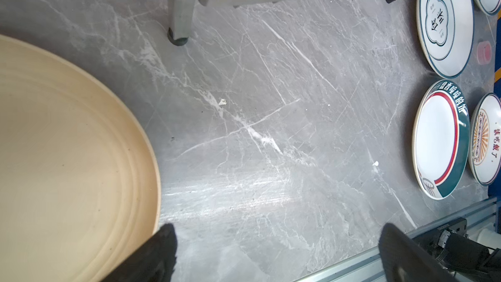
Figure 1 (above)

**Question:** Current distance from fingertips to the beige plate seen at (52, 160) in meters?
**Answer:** 0.170

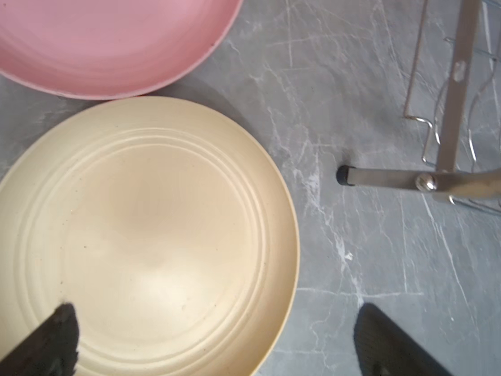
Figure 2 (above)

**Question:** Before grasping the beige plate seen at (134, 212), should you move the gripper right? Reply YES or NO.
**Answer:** NO

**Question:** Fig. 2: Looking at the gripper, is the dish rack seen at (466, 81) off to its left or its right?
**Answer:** right

